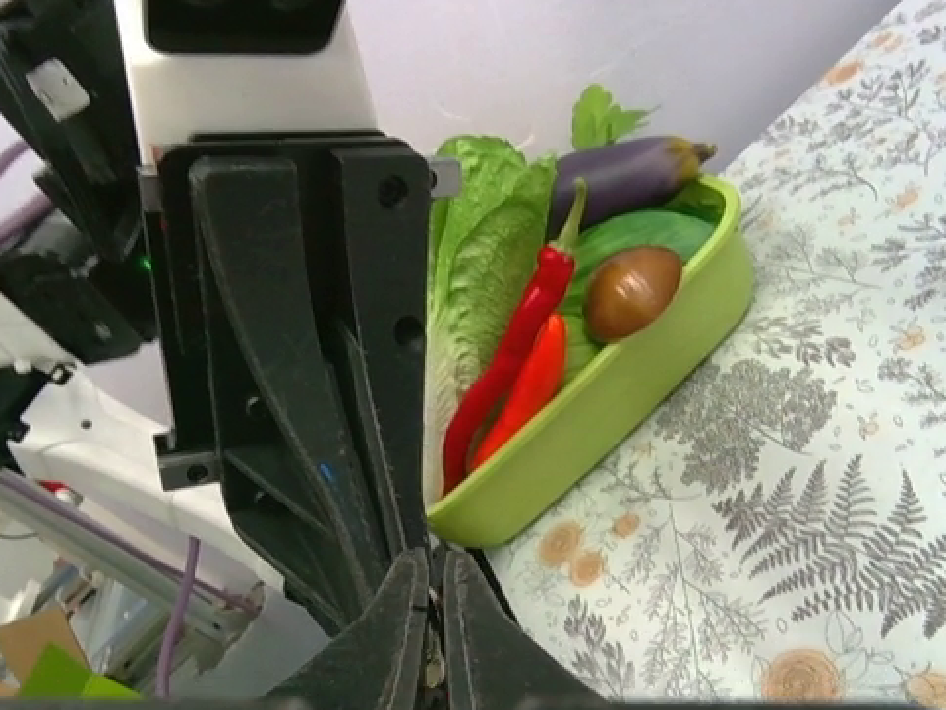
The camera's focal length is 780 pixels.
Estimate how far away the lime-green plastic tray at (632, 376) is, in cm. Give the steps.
Real size ≈ 29.2 cm
Opposite edges: (482, 545), (739, 219)
Size in the image = √((739 − 482)² + (545 − 219)²) = 415 px
Distance from the camera = focal length × real size / size in the image = 780 × 29.2 / 415 = 54.9 cm
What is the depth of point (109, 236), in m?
0.28
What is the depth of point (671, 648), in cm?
43.8
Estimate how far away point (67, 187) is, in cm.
26.0
